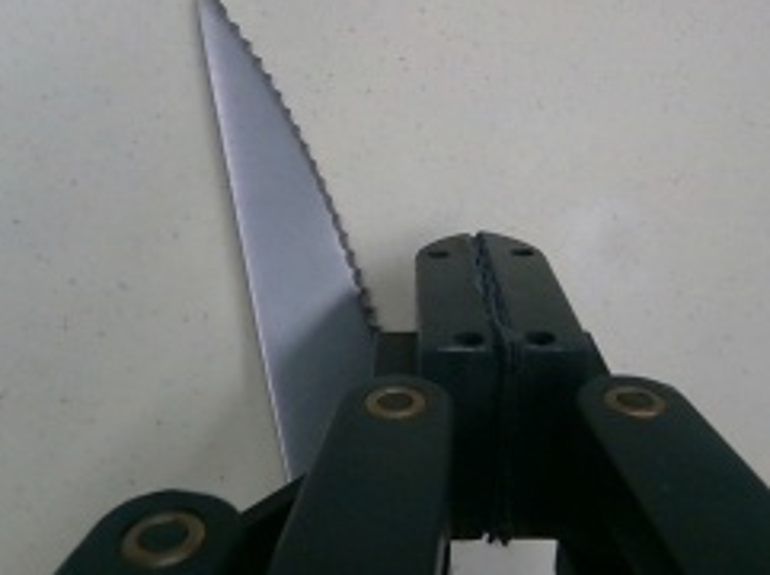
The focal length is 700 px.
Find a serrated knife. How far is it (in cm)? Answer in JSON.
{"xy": [282, 241], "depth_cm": 10.0}
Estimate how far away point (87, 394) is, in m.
0.095
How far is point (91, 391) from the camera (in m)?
0.096
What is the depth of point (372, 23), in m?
0.118
